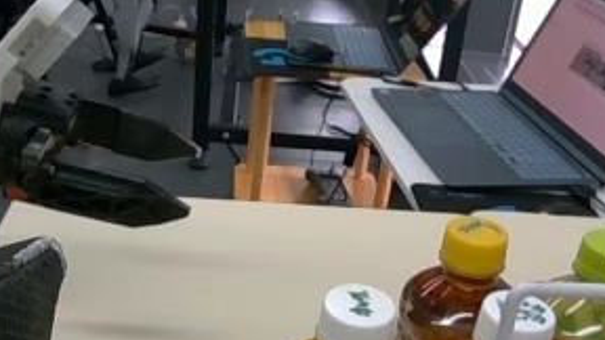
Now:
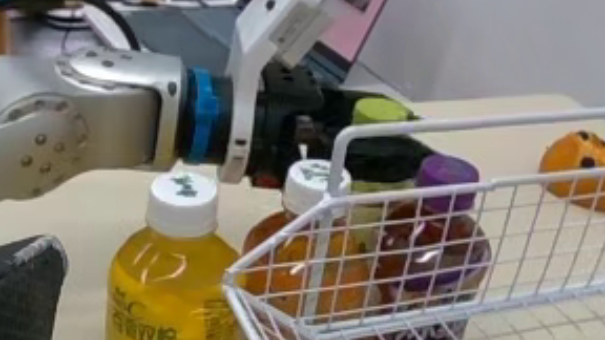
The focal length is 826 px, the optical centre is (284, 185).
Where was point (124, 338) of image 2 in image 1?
out of view
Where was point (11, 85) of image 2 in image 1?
moved
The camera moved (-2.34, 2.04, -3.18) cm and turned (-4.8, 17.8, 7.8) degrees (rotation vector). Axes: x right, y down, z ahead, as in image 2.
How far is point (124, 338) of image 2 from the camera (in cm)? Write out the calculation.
Match in image 1: out of view, so can't triangulate
Depth ≈ 35.9 cm
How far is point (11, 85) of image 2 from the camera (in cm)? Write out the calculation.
Match in image 1: it moved, so can't triangulate
Depth ≈ 36.4 cm
